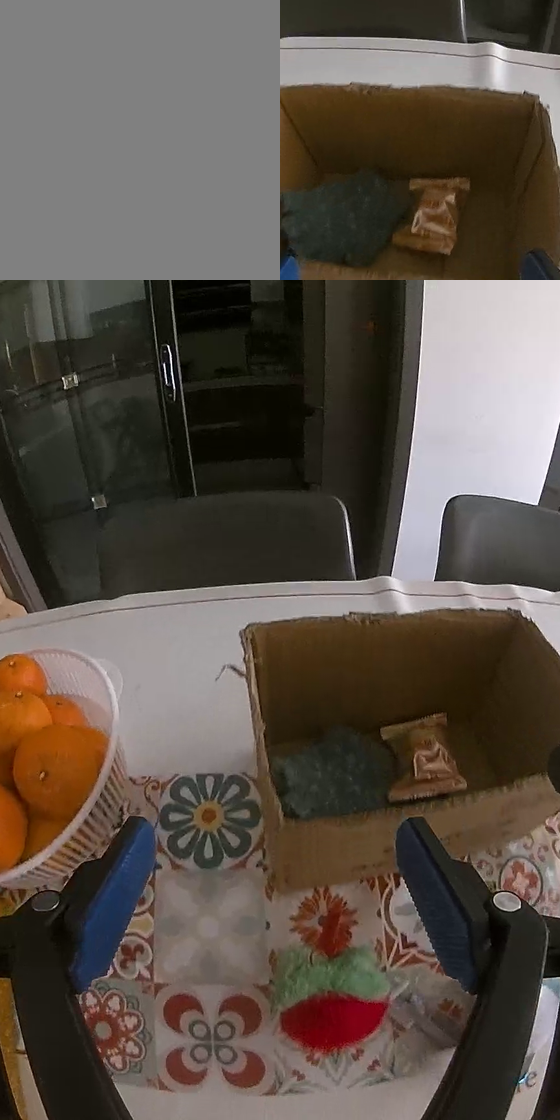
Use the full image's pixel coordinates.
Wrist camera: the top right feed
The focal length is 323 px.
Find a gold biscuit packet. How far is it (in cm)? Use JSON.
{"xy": [432, 214], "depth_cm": 31.1}
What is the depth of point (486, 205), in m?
0.344
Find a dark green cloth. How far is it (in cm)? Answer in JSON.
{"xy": [341, 219], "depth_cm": 30.5}
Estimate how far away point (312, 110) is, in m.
0.283
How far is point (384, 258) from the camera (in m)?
0.325
